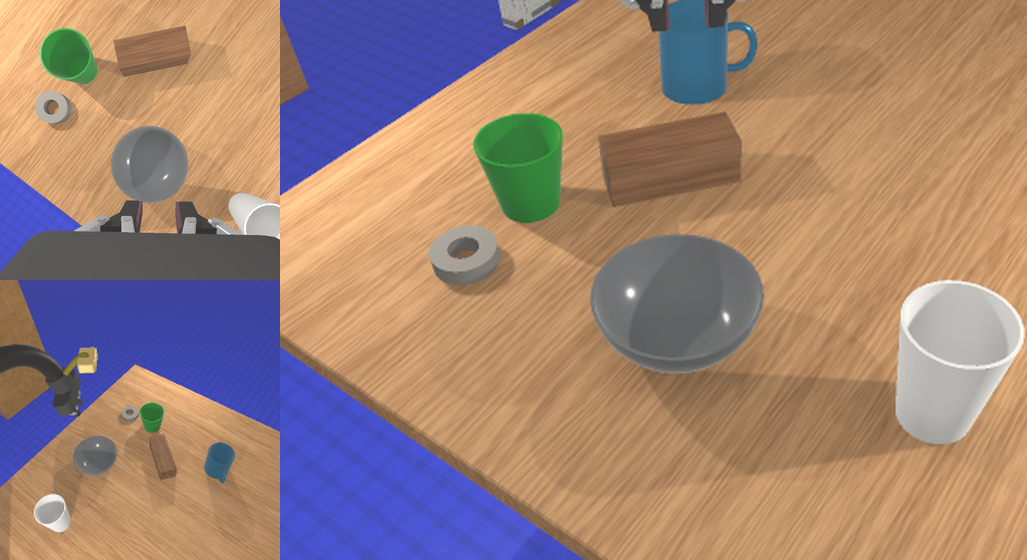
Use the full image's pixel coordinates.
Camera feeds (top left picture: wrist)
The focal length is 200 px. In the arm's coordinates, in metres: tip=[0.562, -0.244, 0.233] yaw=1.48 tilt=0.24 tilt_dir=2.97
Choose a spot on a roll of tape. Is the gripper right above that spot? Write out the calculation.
Roll of tape: at (45, 103)
Going straight down, the gripper lands at: (157, 159)
Error right in the picture ≈ -0.242 m
Error up in the picture ≈ 0.114 m
Picture right, in the arm's axes = (cos(yaw), sin(yaw)) = (cos(1.48), sin(1.48)) = (0.091, 0.996)
Picture up, in the arm's axes = (-sin(yaw), cos(yaw)) = (-0.996, 0.091)
Move = error right × picture right + error up × picture up = -0.242 × (0.091, 0.996) + 0.114 × (-0.996, 0.091) = (-0.136, -0.231) m
Goal = tip + move = (0.562, -0.244) + (-0.136, -0.231) = (0.426, -0.475) m
Length of the move = √((-0.136)² + (-0.231)²) = 0.268 m
Lined up (within 0.02 m)? 0.268 ≥ 0.02, so no
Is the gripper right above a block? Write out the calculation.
Block: at (153, 51)
Going straight down, the gripper lands at: (157, 159)
Error right in the picture ≈ -0.014 m
Error up in the picture ≈ 0.218 m
Picture right, in the arm's axes = (cos(yaw), sin(yaw)) = (cos(1.48), sin(1.48)) = (0.091, 0.996)
Picture up, in the arm's axes = (-sin(yaw), cos(yaw)) = (-0.996, 0.091)
Move = error right × picture right + error up × picture up = -0.014 × (0.091, 0.996) + 0.218 × (-0.996, 0.091) = (-0.218, 0.006) m
Goal = tip + move = (0.562, -0.244) + (-0.218, 0.006) = (0.344, -0.238) m
Length of the move = √((-0.218)² + 0.006²) = 0.218 m
Lined up (within 0.02 m)? 0.218 ≥ 0.02, so no
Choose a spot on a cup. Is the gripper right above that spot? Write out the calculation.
Cup: at (261, 217)
Going straight down, the gripper lands at: (157, 159)
Error right in the picture ≈ 0.223 m
Error up in the picture ≈ -0.115 m
Picture right, in the arm's axes = (cos(yaw), sin(yaw)) = (cos(1.48), sin(1.48)) = (0.091, 0.996)
Picture up, in the arm's axes = (-sin(yaw), cos(yaw)) = (-0.996, 0.091)
Move = error right × picture right + error up × picture up = 0.223 × (0.091, 0.996) + (-0.115) × (-0.996, 0.091) = (0.135, 0.212) m
Goal = tip + move = (0.562, -0.244) + (0.135, 0.212) = (0.697, -0.032) m
Length of the move = √(0.135² + 0.212²) = 0.251 m
Lined up (within 0.02 m)? 0.251 ≥ 0.02, so no
